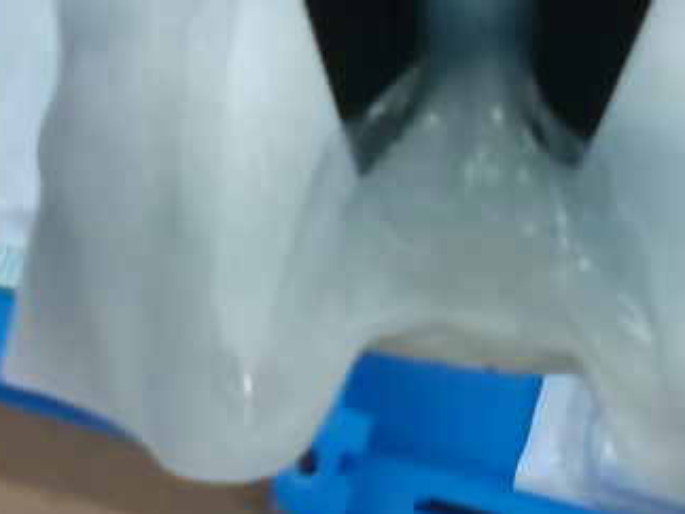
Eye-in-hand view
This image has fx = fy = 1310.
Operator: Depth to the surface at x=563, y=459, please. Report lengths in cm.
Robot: I'd estimate 35.9 cm.
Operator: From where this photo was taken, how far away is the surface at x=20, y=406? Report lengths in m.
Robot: The surface at x=20, y=406 sits about 0.361 m away.
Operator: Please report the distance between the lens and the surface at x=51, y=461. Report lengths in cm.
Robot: Its depth is about 36.5 cm.
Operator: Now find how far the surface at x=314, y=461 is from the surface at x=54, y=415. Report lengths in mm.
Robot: 100 mm
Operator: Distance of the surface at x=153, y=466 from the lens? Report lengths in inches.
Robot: The camera is 14.5 in from the surface at x=153, y=466.
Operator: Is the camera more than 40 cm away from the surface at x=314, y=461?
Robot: No
